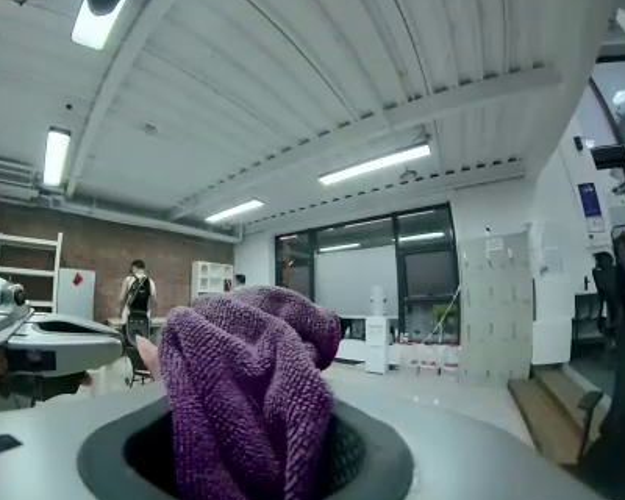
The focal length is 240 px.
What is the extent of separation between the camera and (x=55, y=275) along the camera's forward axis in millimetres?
1901

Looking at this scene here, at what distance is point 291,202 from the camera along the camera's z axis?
4.382 m

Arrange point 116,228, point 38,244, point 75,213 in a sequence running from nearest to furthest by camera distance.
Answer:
point 38,244 < point 75,213 < point 116,228

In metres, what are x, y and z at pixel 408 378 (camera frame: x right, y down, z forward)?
(1.420, 1.762, 3.126)

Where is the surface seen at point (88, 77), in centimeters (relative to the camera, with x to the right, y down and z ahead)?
(-164.0, -143.4, 107.5)

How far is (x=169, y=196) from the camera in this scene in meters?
3.474

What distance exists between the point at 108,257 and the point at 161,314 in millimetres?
1493

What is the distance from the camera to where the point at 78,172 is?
1886 mm

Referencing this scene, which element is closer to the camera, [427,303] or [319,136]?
[319,136]

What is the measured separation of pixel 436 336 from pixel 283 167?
11.150ft

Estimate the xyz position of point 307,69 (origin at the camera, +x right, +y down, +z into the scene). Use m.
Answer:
(0.030, -1.410, 1.640)

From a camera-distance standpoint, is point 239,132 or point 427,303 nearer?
point 239,132

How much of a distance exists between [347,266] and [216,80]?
3.721m

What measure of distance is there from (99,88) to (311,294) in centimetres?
459.7

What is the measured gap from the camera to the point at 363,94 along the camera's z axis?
196.7 centimetres

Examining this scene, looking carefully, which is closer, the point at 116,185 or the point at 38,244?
the point at 38,244

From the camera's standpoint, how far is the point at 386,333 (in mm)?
3555

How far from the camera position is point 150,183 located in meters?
2.946

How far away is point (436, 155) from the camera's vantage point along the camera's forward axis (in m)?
3.056

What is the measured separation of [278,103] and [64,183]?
3.355m

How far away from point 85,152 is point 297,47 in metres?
2.260

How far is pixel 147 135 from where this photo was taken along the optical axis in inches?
76.93

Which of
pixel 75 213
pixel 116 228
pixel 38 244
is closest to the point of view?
pixel 38 244
